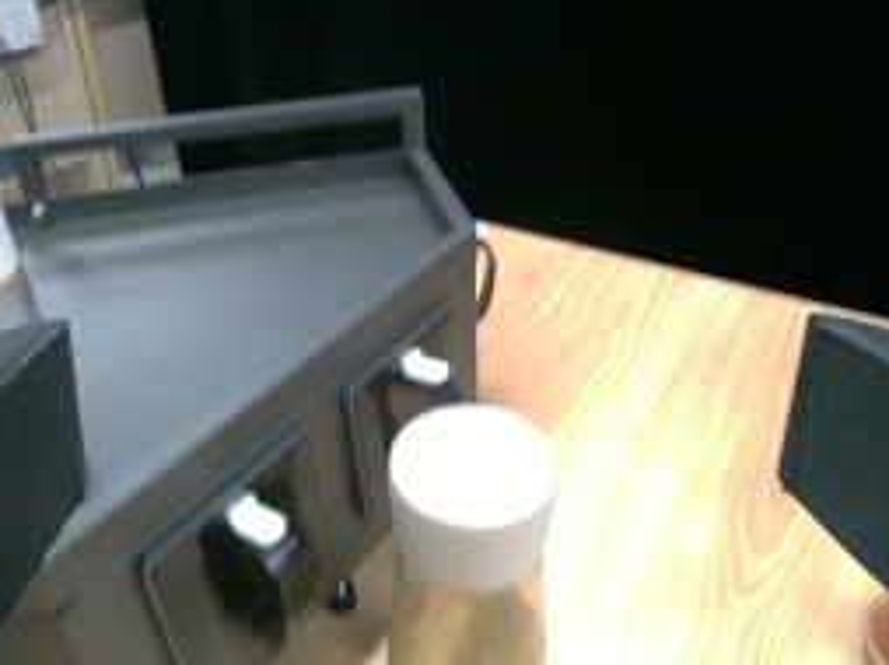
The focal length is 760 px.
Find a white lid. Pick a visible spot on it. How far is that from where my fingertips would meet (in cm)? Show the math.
Where the fingertips would meet: pixel (420, 346), depth ≈ 11.2 cm
White lid: pixel (470, 453), depth ≈ 26.5 cm
Forward = object depth - fingertip depth = 26.5 - 11.2 = 15.3 cm
Right of the fingertips ≈ 3.2 cm
Down from the fingertips ≈ 4.7 cm
Total distance = √(forward² + right² + down²) = √(15.3² + 3.2² + 4.7²) = 16.3 cm
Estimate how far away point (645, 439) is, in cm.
46.6
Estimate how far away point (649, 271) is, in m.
0.644
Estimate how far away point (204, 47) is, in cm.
152.3
